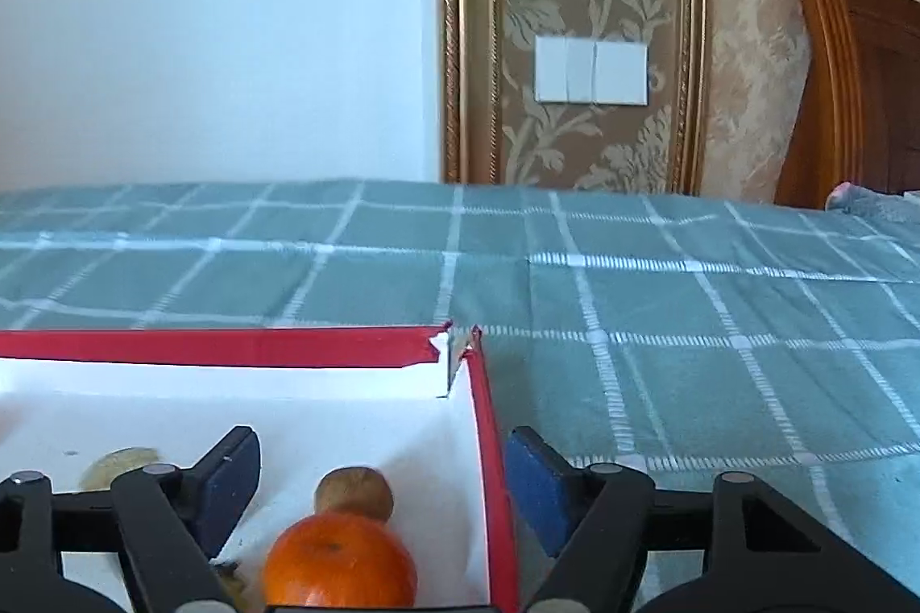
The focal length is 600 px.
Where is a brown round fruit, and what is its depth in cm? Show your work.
Pixel: (359, 490)
Edges: (317, 486), (393, 497)
Size in pixels = sqrt((393 - 317)^2 + (497 - 486)^2) = 77 px
Physical size: about 2.6 cm
Distance = focal length * physical size / size in pixels = 600 * 2.6 / 77 = 20.3 cm
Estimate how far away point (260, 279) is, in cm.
40.1
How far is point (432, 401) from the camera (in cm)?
26.7
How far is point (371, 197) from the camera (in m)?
0.544
